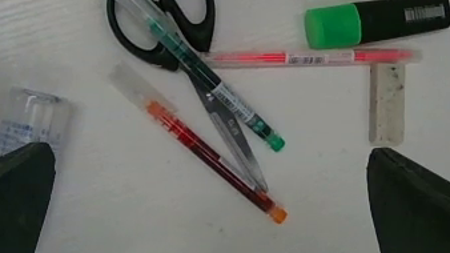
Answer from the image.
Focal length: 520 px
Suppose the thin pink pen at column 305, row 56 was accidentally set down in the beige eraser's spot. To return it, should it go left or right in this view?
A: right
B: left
B: left
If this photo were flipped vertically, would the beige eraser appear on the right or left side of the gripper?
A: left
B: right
B: right
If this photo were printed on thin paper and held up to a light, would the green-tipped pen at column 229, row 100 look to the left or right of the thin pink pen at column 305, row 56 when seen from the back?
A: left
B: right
B: right
